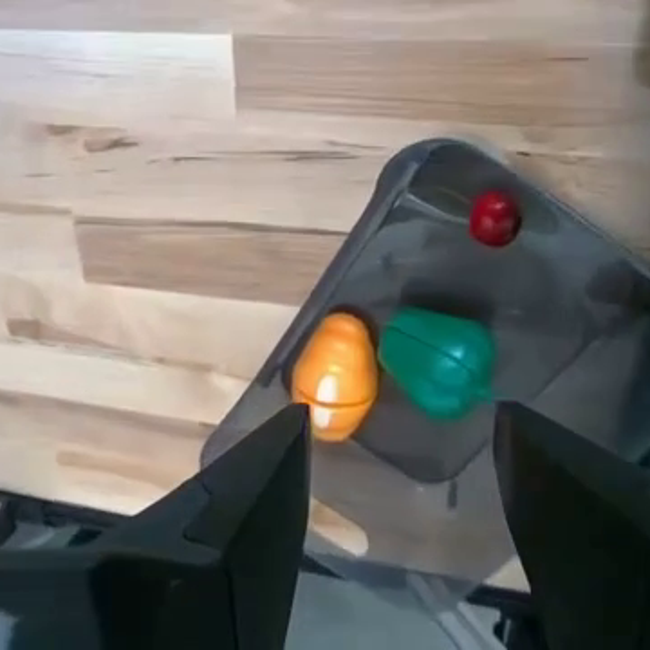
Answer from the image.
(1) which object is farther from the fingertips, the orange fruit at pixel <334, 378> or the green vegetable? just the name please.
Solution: the orange fruit
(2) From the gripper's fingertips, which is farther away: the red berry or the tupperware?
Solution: the tupperware
